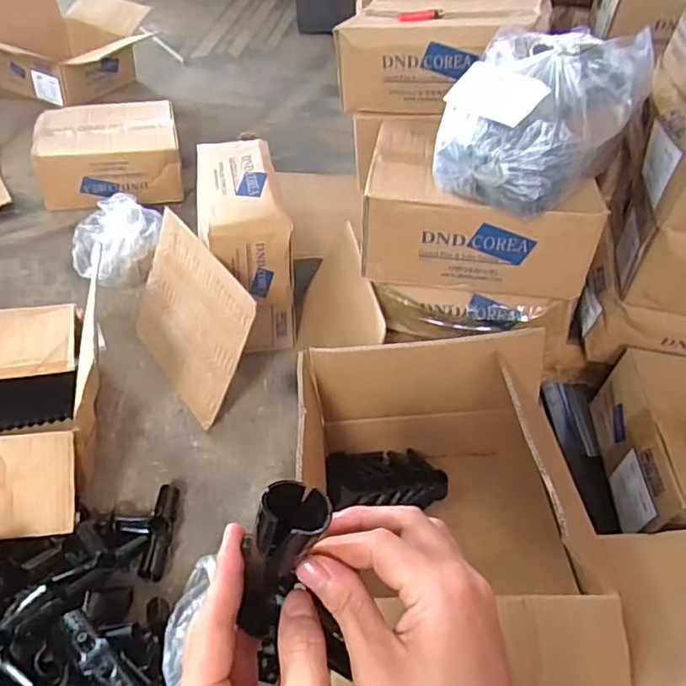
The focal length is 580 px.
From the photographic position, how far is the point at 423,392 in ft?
2.674

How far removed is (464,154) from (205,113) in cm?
140.6

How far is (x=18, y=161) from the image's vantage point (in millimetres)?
1571

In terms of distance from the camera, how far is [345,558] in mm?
297

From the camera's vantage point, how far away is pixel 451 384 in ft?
2.621

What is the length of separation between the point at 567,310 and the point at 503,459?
0.824ft

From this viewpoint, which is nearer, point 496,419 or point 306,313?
point 496,419

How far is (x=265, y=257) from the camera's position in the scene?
971 mm

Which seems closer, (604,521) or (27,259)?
(604,521)

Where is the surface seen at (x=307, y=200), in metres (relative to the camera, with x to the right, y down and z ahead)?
(-0.084, -0.334, 1.363)

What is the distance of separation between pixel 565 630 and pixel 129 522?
0.581m

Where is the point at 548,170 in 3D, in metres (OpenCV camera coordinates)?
(0.251, -0.211, 0.713)

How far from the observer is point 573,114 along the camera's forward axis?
717 mm

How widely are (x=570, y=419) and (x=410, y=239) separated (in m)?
0.455

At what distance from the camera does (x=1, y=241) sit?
4.283ft

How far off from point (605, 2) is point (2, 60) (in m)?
1.690

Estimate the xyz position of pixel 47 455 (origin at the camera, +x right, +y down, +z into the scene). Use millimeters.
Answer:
(-395, 150, 780)

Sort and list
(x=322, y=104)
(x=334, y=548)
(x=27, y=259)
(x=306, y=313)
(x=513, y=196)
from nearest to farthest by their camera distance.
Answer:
(x=334, y=548) → (x=513, y=196) → (x=306, y=313) → (x=27, y=259) → (x=322, y=104)

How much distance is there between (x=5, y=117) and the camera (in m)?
1.703

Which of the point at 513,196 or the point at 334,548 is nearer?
the point at 334,548

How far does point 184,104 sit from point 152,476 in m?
1.479

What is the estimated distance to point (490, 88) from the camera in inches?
28.86

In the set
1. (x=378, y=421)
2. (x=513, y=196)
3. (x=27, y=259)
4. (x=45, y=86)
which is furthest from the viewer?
(x=45, y=86)
